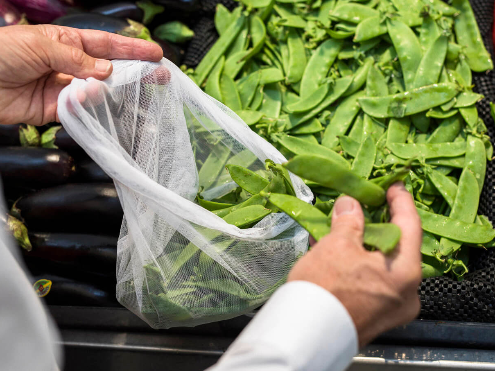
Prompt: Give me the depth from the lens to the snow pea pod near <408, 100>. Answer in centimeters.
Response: ~50.8 cm

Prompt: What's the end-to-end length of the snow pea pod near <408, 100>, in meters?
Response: ~0.097 m

